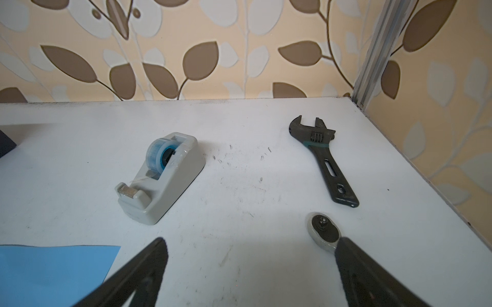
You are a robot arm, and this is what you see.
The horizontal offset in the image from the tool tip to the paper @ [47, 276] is 0.21 metres to the left.
